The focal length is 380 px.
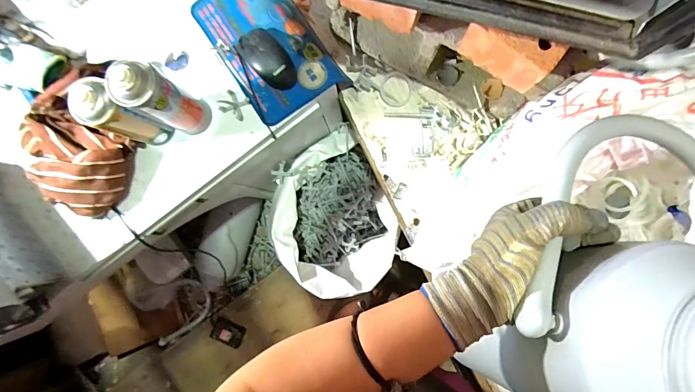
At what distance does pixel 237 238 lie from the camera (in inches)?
53.19

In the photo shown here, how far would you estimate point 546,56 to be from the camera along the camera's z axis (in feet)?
1.453

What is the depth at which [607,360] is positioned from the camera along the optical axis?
24.7 cm

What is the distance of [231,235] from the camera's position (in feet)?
4.369

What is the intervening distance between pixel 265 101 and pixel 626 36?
51.8cm

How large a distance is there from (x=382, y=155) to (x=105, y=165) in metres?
0.474

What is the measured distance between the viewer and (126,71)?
0.462 meters

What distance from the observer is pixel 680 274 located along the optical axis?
0.247 meters

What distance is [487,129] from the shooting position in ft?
2.299

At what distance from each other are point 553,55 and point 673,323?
32.5 centimetres

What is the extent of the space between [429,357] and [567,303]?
10.9 cm

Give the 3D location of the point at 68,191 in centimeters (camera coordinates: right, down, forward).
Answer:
(-45.6, -0.8, 61.7)

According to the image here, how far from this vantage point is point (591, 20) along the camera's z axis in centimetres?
41.8

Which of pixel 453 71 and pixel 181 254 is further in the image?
pixel 181 254

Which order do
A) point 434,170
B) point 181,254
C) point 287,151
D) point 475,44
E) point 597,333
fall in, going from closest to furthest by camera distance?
point 597,333
point 475,44
point 434,170
point 287,151
point 181,254

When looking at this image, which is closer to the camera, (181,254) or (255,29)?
(255,29)

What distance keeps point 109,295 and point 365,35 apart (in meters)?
1.439

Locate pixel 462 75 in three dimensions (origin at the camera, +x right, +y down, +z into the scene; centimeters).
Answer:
(21.2, -22.3, 69.8)

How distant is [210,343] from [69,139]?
3.086 feet

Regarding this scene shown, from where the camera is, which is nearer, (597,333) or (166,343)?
(597,333)

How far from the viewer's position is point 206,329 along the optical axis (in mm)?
1361

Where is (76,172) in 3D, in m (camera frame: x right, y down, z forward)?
(-0.436, -0.038, 0.609)

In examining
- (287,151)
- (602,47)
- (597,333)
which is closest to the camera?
(597,333)
